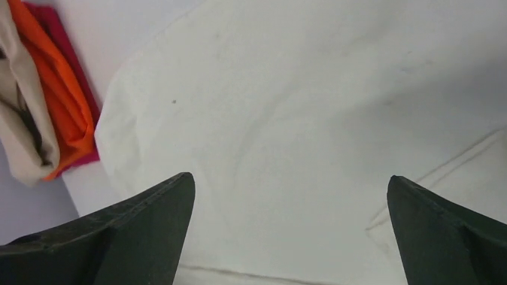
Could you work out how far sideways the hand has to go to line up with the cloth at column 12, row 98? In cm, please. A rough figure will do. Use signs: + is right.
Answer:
-34
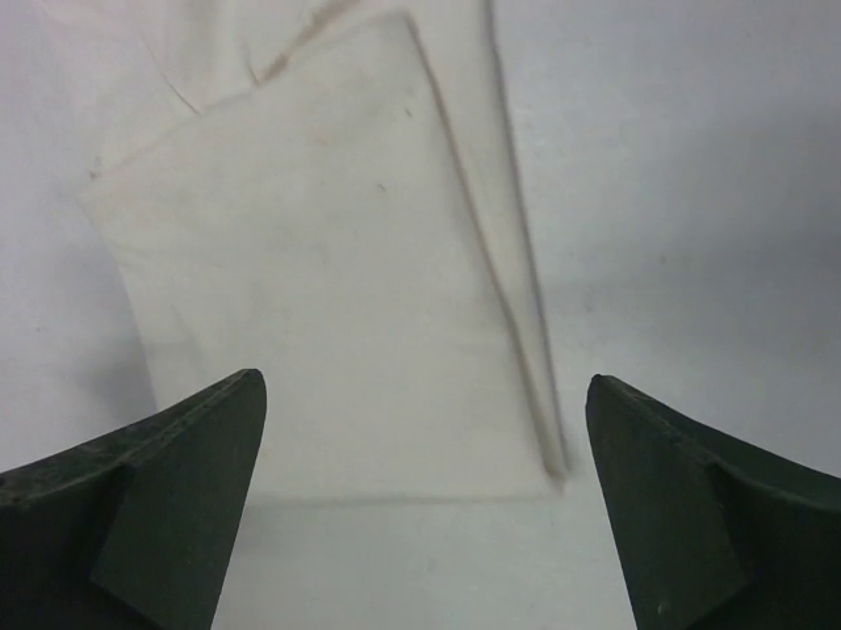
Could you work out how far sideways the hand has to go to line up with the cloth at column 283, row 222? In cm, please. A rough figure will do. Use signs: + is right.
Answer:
-7
